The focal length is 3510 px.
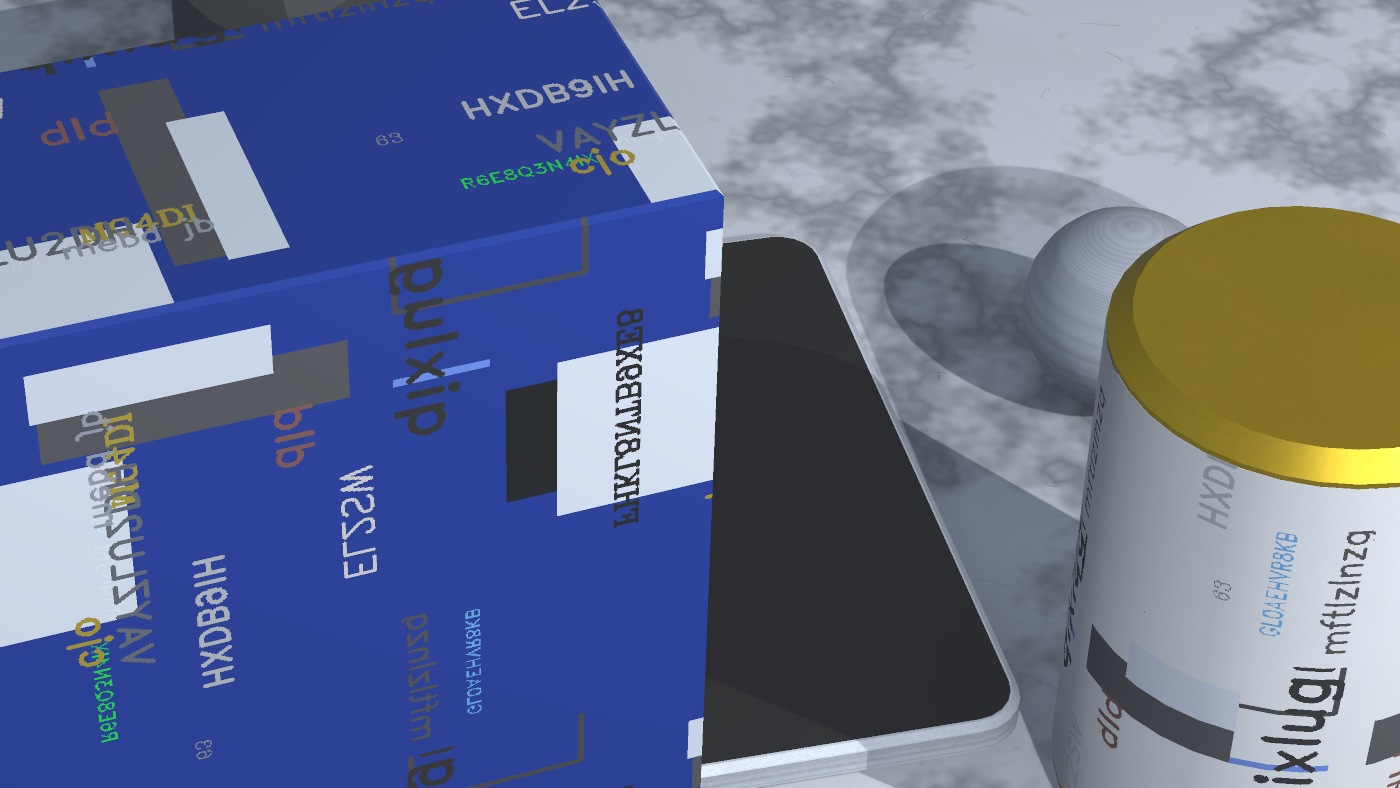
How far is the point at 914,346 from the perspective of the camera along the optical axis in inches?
30.01

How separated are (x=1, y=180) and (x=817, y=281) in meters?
0.33

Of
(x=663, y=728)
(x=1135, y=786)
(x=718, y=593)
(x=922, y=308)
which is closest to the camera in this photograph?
(x=663, y=728)

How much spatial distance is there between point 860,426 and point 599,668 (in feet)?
0.74

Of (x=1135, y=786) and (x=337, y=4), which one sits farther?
(x=337, y=4)

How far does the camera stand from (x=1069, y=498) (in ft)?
2.38

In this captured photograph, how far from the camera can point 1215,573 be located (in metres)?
0.59

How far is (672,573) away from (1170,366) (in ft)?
0.39

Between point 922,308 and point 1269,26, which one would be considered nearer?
point 922,308

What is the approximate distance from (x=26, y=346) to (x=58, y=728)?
6.6cm

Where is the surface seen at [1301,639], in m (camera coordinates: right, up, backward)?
(0.101, -0.041, -0.592)

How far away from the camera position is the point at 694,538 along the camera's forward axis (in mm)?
500

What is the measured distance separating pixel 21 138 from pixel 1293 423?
0.720 feet

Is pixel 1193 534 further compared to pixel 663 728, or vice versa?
pixel 1193 534

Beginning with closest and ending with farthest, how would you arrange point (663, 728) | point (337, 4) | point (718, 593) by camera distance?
point (663, 728) < point (718, 593) < point (337, 4)

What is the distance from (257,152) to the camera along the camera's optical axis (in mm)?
466

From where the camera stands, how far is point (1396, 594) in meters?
0.59

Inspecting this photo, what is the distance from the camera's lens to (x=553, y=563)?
49.3cm

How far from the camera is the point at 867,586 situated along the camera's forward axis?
0.69 m

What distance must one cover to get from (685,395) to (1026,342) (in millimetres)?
292

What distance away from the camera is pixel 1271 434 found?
0.57 meters

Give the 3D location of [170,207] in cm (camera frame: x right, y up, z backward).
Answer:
(-6.9, 2.4, -45.6)

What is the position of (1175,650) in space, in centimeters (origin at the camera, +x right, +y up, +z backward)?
(8.2, -4.4, -60.4)
